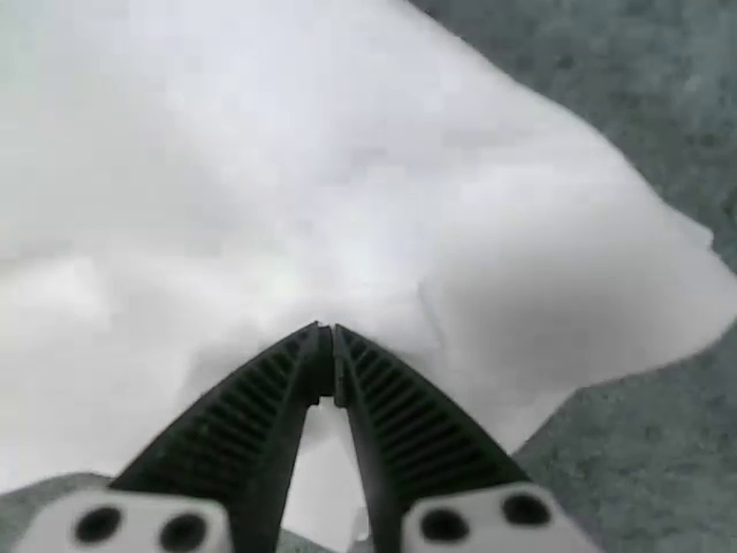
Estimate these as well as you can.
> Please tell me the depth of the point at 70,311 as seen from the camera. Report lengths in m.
0.144
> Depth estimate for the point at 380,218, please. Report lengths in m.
0.128
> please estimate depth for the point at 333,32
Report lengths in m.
0.109
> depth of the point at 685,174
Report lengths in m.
0.120
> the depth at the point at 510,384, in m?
0.149
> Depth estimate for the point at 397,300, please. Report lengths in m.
0.137
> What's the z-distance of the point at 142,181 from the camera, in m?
0.126
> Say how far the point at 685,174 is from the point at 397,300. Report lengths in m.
0.073
